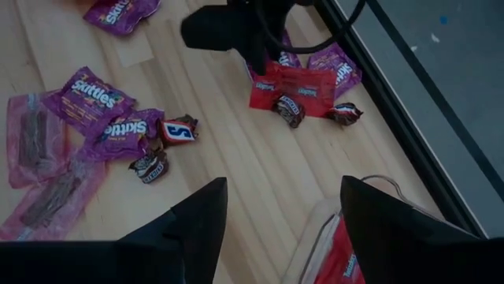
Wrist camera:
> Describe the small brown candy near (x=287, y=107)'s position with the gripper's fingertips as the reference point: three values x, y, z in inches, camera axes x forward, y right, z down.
(8.2, 1.2, -2.5)
